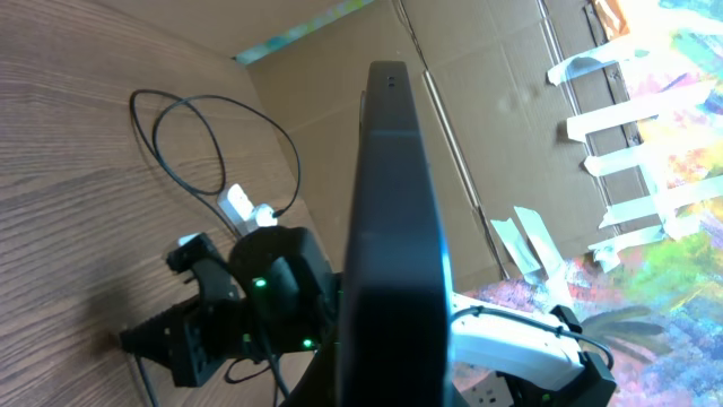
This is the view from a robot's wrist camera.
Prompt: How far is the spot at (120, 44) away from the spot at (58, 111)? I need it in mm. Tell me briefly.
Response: About 199 mm, straight-line.

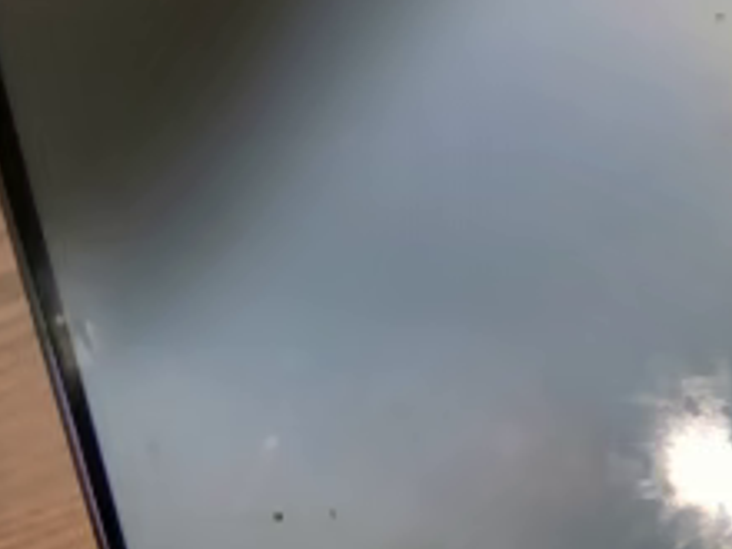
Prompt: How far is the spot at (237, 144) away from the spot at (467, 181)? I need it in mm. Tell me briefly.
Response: About 14 mm, straight-line.

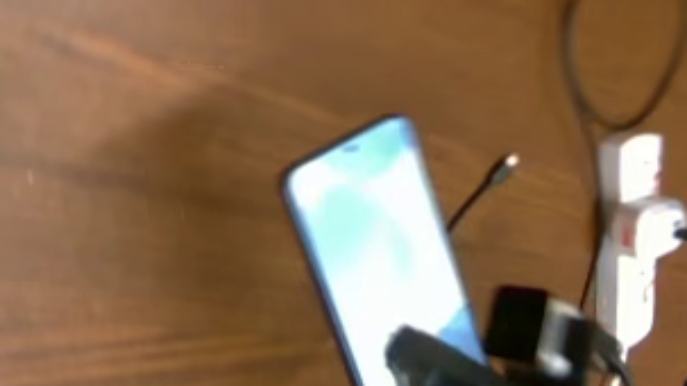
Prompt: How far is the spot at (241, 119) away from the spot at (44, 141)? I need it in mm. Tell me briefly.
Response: About 122 mm, straight-line.

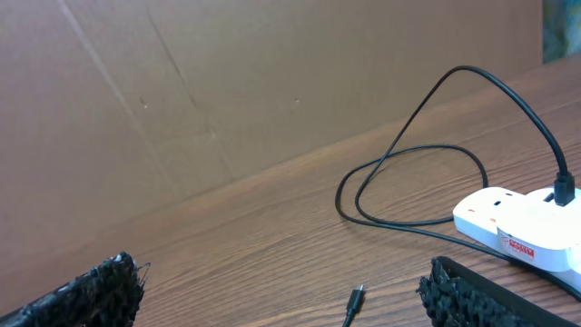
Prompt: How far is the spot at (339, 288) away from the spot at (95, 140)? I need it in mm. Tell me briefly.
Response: About 601 mm, straight-line.

